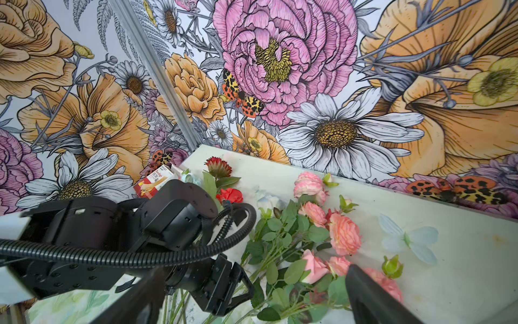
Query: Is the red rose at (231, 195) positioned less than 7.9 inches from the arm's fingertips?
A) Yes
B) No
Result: B
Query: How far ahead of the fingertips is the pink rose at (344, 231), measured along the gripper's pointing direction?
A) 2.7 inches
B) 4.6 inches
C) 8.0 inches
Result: C
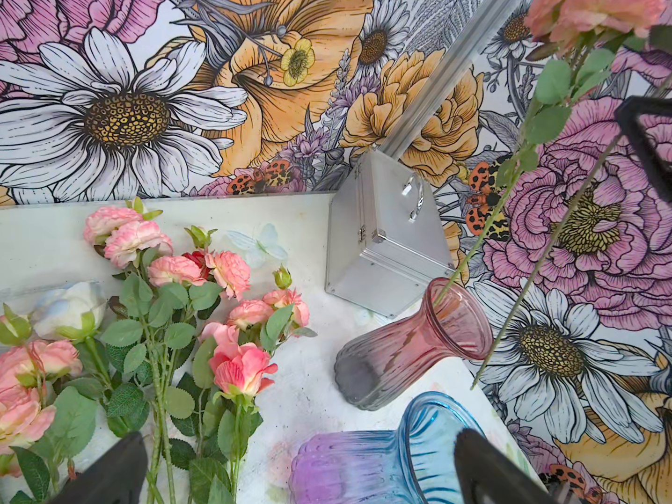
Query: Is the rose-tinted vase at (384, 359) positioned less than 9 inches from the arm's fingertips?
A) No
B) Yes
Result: A
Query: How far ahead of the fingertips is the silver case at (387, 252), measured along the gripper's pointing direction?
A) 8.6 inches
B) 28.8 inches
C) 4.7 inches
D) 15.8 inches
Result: D
